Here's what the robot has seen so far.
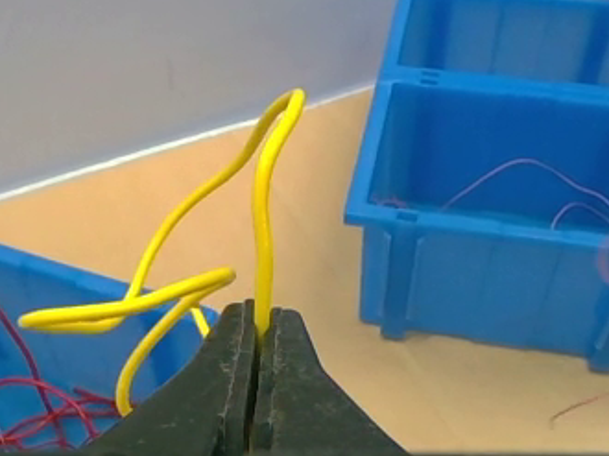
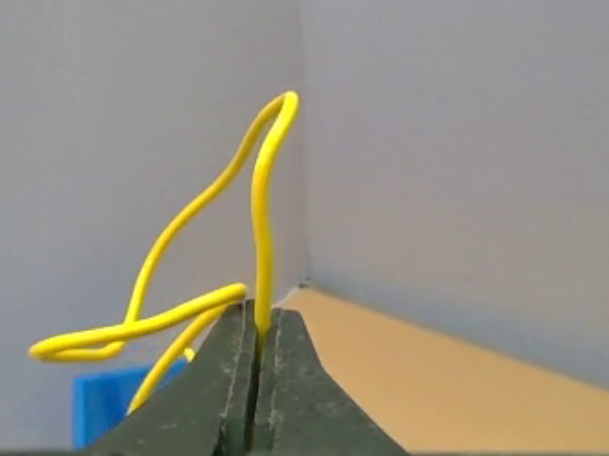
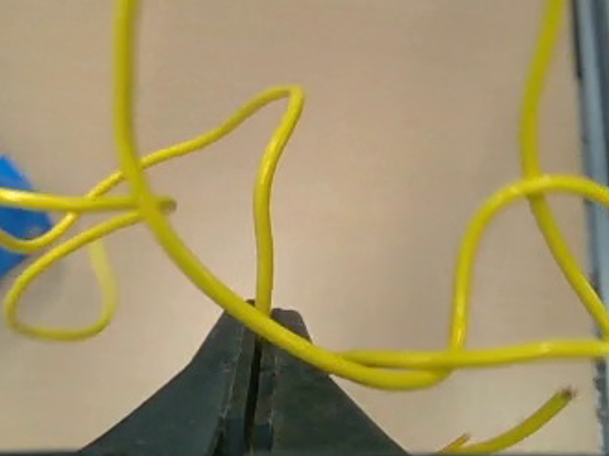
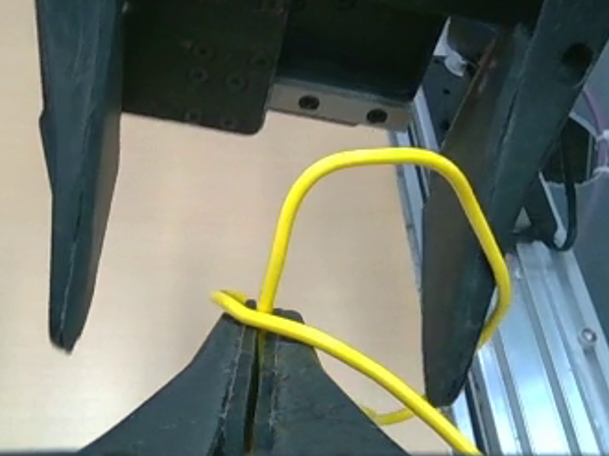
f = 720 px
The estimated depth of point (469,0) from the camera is 17.0 cm.
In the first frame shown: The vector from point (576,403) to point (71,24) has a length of 44.2 cm.
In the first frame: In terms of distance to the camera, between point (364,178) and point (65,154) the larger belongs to point (65,154).
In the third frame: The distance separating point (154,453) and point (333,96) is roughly 43.9 cm.
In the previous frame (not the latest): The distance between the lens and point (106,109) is 48.8 cm.
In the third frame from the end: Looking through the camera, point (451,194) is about 93.1 cm away.
